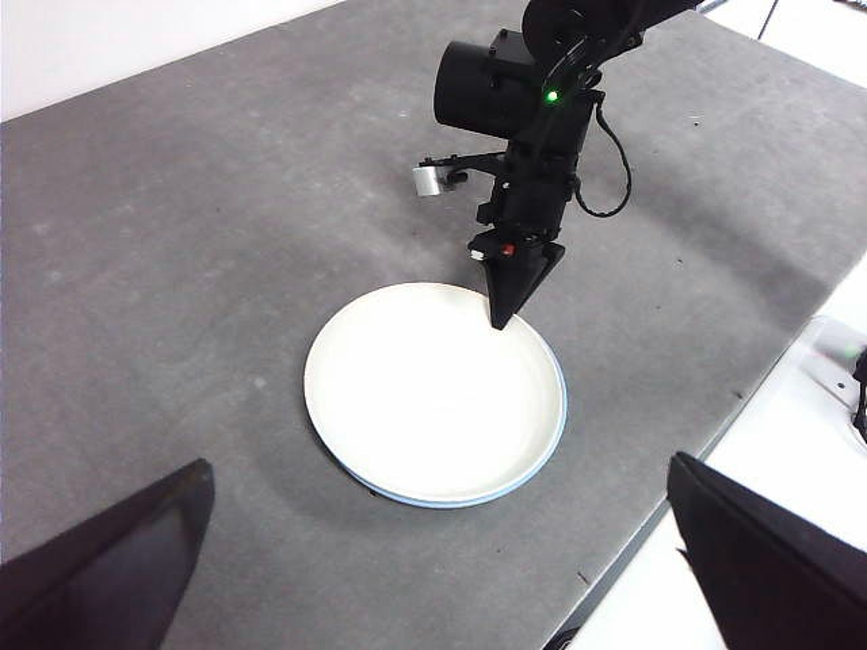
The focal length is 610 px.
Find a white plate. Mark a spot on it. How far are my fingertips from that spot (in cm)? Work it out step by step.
Where the fingertips would meet: pixel (448, 473), depth ≈ 12.3 cm
White plate: pixel (438, 406), depth ≈ 48.7 cm
Forward = object depth − fingertip depth = 48.7 − 12.3 = 36.4 cm
Right of the fingertips ≈ -0.6 cm
Down from the fingertips ≈ 3.5 cm
Straight-line distance = √(forward² + right² + down²) = √(36.4² + (-0.6)² + 3.5²) = 36.6 cm
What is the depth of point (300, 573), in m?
0.414
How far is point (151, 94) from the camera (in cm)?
74.9
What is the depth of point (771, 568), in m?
0.088
